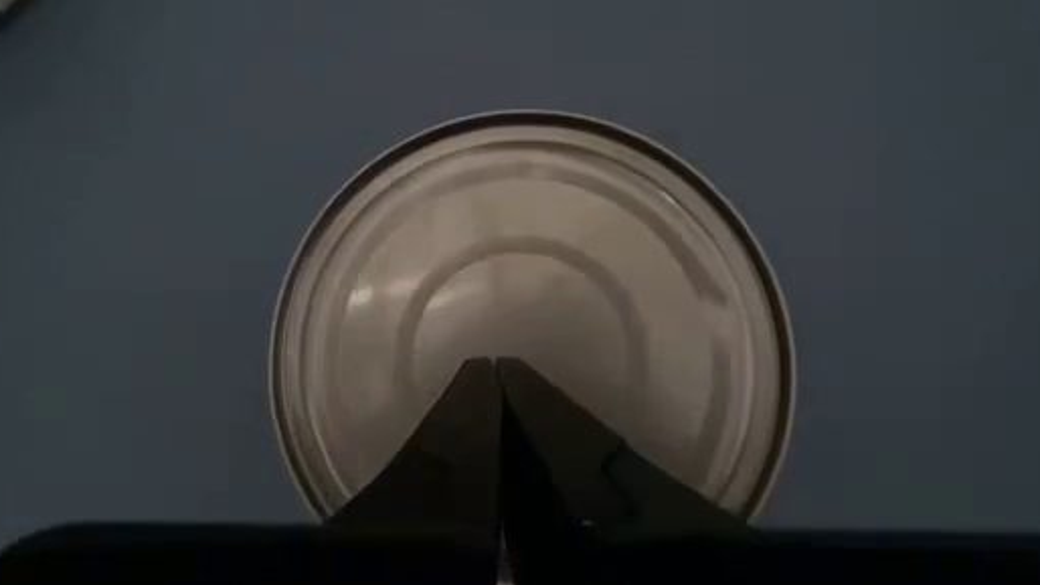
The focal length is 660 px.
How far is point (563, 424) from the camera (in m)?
0.08
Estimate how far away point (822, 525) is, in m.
0.13
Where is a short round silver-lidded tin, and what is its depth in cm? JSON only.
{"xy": [529, 237], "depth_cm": 13.6}
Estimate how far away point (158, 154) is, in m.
0.16
